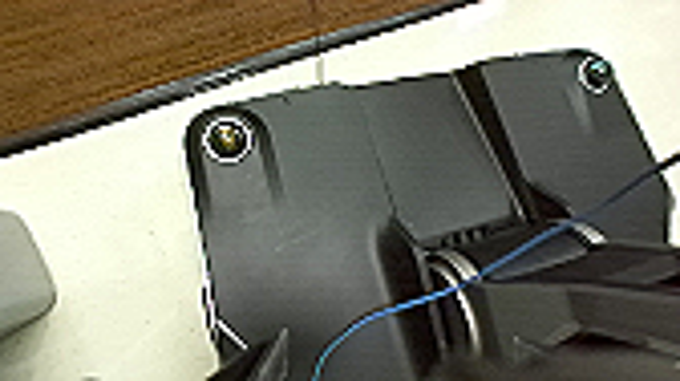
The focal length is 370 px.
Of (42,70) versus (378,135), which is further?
(42,70)

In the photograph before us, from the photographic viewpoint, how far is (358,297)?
1.354 ft

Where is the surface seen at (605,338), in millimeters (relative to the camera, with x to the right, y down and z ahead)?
(205, 114, 284)

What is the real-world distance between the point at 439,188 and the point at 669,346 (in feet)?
1.005

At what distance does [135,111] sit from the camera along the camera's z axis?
703mm

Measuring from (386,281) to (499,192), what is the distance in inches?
8.92

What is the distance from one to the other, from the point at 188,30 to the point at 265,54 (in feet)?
0.503

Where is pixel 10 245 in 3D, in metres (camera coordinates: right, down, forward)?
(-0.498, 0.082, 0.554)

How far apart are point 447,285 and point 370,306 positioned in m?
0.091

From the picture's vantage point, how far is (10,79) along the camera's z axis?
66.6cm

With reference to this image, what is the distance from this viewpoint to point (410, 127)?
20.77 inches

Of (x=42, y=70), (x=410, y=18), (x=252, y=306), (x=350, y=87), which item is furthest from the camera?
(x=410, y=18)

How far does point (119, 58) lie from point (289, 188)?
50.9cm

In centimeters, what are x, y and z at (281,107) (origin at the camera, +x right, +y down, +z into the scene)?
(-7.4, -10.6, 46.6)

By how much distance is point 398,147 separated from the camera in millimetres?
513

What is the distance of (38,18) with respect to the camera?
67.1cm

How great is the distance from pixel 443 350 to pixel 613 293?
0.167 meters

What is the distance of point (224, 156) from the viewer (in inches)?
17.15

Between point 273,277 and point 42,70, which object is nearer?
point 273,277

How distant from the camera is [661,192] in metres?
0.546

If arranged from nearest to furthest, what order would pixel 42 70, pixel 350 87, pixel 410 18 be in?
1. pixel 350 87
2. pixel 42 70
3. pixel 410 18

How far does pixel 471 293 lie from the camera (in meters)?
0.348

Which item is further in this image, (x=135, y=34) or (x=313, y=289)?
(x=135, y=34)
